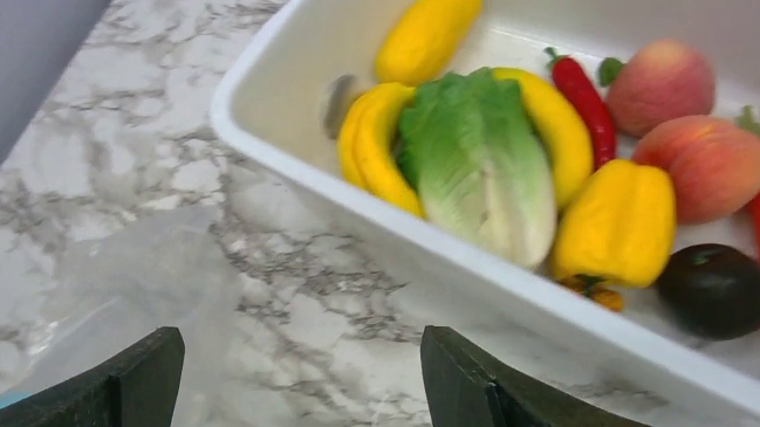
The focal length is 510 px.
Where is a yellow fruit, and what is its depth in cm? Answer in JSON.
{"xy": [426, 35], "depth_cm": 45.5}
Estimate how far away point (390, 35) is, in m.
0.47
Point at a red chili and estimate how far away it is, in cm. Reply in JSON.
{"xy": [572, 82], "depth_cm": 42.1}
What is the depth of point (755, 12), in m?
0.36
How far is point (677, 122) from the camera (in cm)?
35.4
